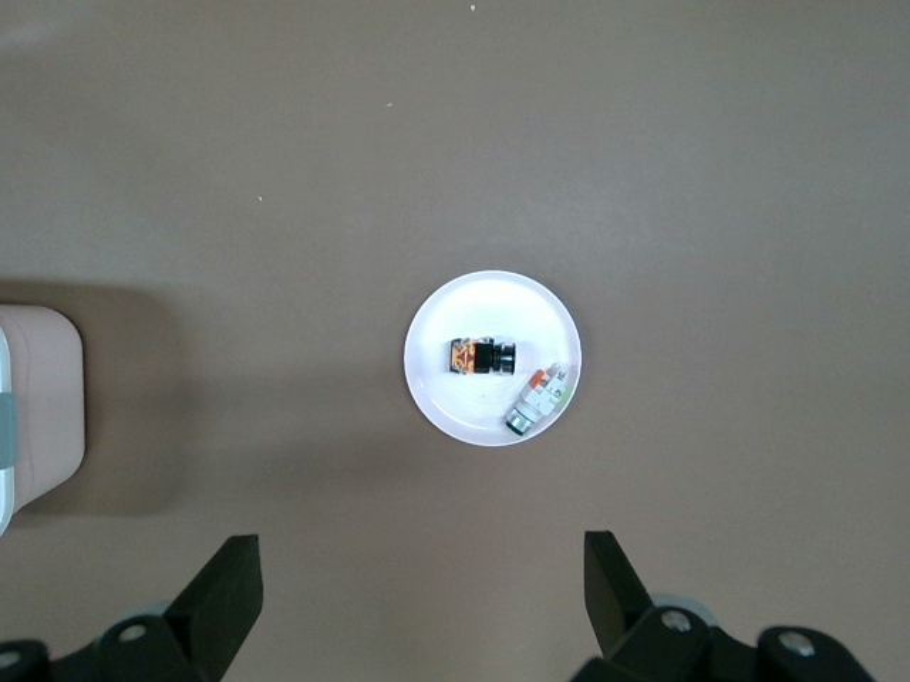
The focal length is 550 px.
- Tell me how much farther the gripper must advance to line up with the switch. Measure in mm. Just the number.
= 394
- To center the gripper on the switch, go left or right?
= right
